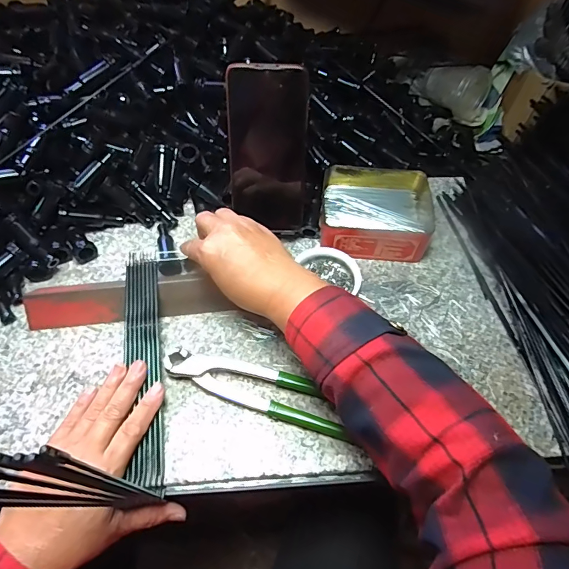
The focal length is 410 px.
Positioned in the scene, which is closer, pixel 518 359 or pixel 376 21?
pixel 518 359

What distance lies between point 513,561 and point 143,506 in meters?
0.265

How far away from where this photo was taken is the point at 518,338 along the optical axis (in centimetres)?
41.5

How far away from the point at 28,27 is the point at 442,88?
0.555m

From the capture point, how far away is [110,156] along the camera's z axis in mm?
467

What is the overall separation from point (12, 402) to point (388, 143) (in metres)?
0.507

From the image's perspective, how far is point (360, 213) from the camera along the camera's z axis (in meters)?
0.497

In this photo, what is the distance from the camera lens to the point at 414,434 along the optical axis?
10.17 inches

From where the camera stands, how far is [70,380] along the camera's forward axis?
0.386 metres

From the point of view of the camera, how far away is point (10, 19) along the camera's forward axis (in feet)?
1.722

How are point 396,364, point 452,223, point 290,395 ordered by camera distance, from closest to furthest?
point 396,364 → point 290,395 → point 452,223

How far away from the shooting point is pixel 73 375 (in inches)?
15.29

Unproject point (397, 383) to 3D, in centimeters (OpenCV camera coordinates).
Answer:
(7.5, 6.6, 27.6)

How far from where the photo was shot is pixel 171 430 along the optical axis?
1.191 ft

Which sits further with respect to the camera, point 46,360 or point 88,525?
point 46,360

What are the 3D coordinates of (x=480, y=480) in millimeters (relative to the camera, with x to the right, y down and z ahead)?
(113, 113, 239)

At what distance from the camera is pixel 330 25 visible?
0.602m

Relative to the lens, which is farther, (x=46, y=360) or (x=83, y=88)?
(x=83, y=88)

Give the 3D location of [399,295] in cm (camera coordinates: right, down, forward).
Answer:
(12.4, 1.2, 44.8)

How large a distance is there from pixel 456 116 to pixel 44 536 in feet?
2.240

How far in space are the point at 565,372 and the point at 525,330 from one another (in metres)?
0.051

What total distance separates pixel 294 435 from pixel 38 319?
0.277 m

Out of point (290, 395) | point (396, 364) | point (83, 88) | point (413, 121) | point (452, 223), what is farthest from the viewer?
point (413, 121)
